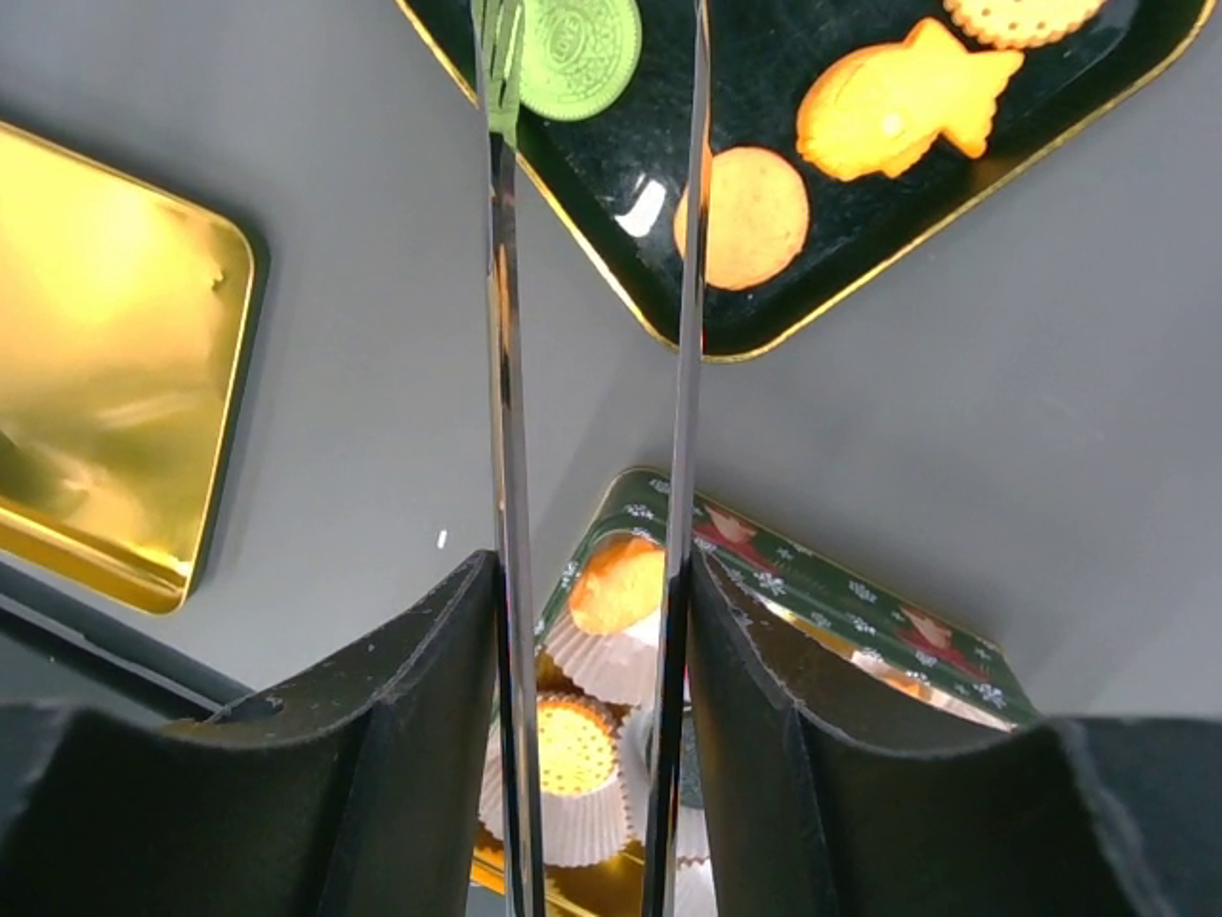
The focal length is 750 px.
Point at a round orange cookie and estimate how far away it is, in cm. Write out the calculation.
Location: (757, 191)
Edge pixels: (755, 285), (763, 150)
Apparent span = sqrt((763 - 755)**2 + (285 - 150)**2) = 135 px
Physical span ~ 4.1 cm
Distance from the camera = focal length * physical span / apparent span = 750 * 4.1 / 135 = 22.8 cm
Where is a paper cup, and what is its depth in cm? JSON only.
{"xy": [583, 797], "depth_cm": 29.4}
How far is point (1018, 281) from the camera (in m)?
0.24
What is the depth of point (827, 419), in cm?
26.5
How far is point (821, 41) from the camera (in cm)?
22.4
